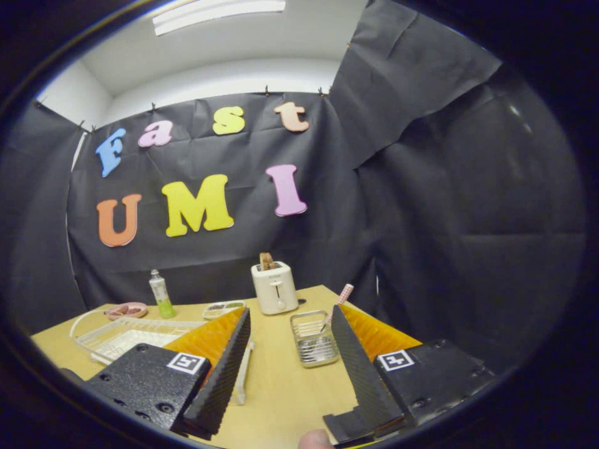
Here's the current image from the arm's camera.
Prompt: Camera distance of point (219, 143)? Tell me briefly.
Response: I'd say 98.5 cm.

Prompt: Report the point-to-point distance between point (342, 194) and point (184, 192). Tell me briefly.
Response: Around 83.8 cm.

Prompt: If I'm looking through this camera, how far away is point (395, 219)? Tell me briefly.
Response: I'd estimate 84.1 cm.

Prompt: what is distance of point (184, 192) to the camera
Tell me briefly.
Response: Roughly 89.7 cm.

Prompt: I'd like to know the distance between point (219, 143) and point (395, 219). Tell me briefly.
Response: It's about 102.2 cm.

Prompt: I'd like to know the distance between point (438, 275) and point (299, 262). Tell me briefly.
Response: Estimated: 65.2 cm.

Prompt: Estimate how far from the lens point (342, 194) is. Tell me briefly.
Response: Maybe 107.0 cm.

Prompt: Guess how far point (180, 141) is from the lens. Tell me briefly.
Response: I'd estimate 91.0 cm.

